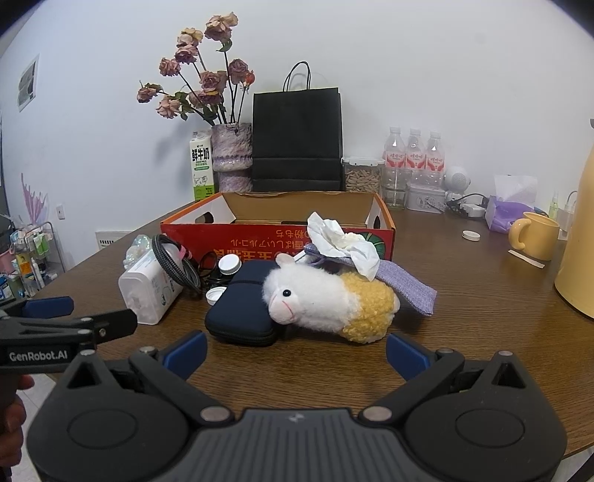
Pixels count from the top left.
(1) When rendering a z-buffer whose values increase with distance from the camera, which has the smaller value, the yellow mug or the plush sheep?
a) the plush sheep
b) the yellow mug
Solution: a)
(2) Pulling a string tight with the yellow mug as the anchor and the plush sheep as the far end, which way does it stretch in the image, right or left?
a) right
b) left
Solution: b)
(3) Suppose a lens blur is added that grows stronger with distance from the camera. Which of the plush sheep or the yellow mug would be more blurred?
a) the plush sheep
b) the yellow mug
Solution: b)
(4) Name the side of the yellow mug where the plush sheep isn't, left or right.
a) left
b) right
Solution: b)
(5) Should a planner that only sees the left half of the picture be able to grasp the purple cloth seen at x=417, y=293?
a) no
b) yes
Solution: a)
